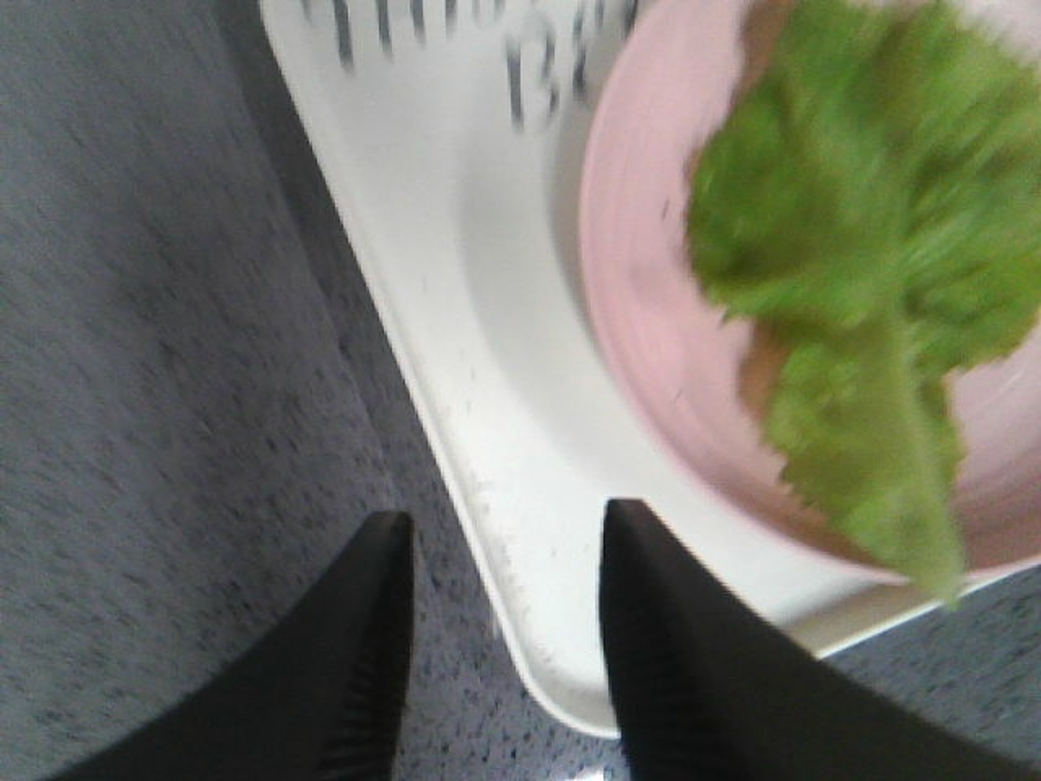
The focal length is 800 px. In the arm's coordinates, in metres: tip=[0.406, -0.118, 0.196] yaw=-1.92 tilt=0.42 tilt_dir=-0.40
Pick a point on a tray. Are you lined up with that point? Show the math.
Tray: pixel (446, 109)
Where the gripper would land: (483, 474)
Gap right in the image ≈ -0.013 m
Gap up in the image ≈ 0.112 m
Image right, in the arm's axes = (cos(yaw), sin(yaw)) = (cos(-1.92), sin(-1.92)) = (-0.342, -0.940)
Image up, in the arm's axes = (-sin(yaw), cos(yaw)) = (0.940, -0.342)
Move = gap right × image right + gap up × image up = -0.013 × (-0.342, -0.940) + 0.112 × (0.940, -0.342) = (0.110, -0.026) m
Target = tip + move = (0.406, -0.118) + (0.110, -0.026) = (0.516, -0.144) m
Length of the move = √(0.110² + (-0.026)²) = 0.113 m
Lined up (within 0.02 m)? 0.113 ≥ 0.02, so no
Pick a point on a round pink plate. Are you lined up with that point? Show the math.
Round pink plate: pixel (670, 349)
Where the gripper would land: (483, 474)
Gap right in the image ≈ 0.056 m
Gap up in the image ≈ 0.039 m
Image right, in the arm's axes = (cos(yaw), sin(yaw)) = (cos(-1.92), sin(-1.92)) = (-0.342, -0.940)
Image up, in the arm's axes = (-sin(yaw), cos(yaw)) = (0.940, -0.342)
Move = gap right × image right + gap up × image up = 0.056 × (-0.342, -0.940) + 0.039 × (0.940, -0.342) = (0.018, -0.066) m
Target = tip + move = (0.406, -0.118) + (0.018, -0.066) = (0.424, -0.184) m
Length of the move = √(0.018² + (-0.066)²) = 0.068 m
Lined up (within 0.02 m)? 0.068 ≥ 0.02, so no
